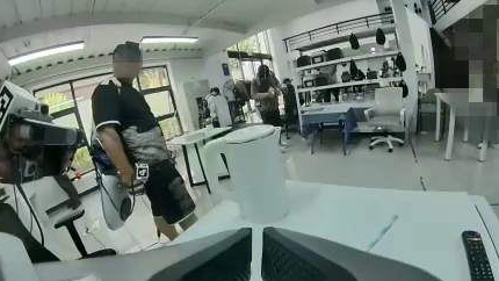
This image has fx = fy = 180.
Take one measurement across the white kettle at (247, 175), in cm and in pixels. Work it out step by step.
Real span: about 19.2 cm
Edge pixels: (208, 181), (283, 171)
Span in pixels = sqrt((283 - 208)^2 + (181 - 171)^2) = 76 px
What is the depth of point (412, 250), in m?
0.259
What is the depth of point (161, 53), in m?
4.221
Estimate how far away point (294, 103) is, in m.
3.596
